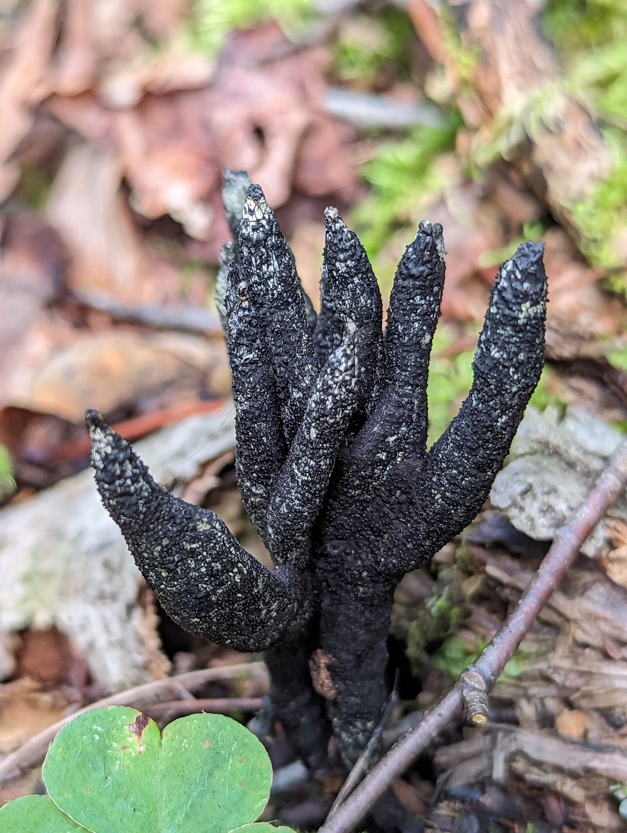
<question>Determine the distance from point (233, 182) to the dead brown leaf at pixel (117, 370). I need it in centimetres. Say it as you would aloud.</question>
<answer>Six centimetres</answer>
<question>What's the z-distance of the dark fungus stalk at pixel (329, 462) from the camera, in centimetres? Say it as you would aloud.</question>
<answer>Eleven centimetres</answer>
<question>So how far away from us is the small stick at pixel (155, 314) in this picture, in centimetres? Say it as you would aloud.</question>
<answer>Eighteen centimetres</answer>
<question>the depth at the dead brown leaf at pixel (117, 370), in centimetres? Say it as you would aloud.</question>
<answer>Seventeen centimetres</answer>
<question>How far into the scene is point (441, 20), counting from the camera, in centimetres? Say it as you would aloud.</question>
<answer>Seventeen centimetres</answer>
